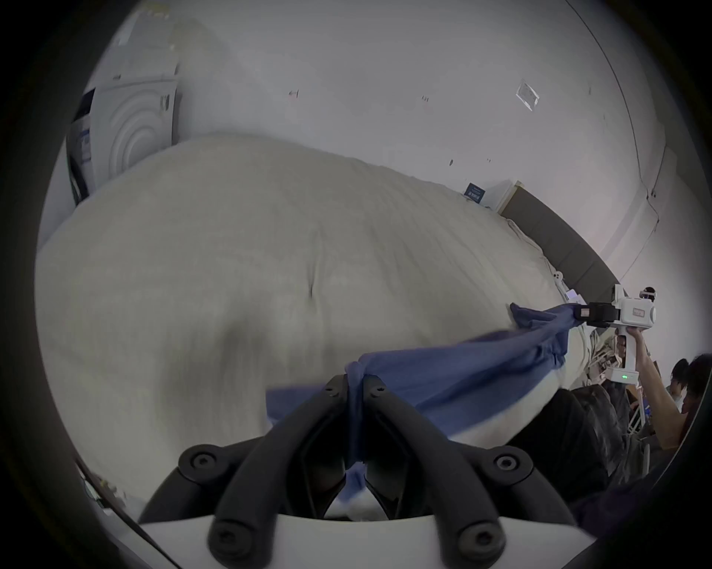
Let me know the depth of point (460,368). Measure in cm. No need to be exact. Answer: 19 centimetres
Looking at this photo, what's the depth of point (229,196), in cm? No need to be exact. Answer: 34 centimetres
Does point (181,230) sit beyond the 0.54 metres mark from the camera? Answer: no
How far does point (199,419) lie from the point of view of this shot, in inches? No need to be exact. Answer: 5 inches
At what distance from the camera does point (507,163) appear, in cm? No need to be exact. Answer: 111 centimetres
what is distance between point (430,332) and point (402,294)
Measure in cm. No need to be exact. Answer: 7 centimetres
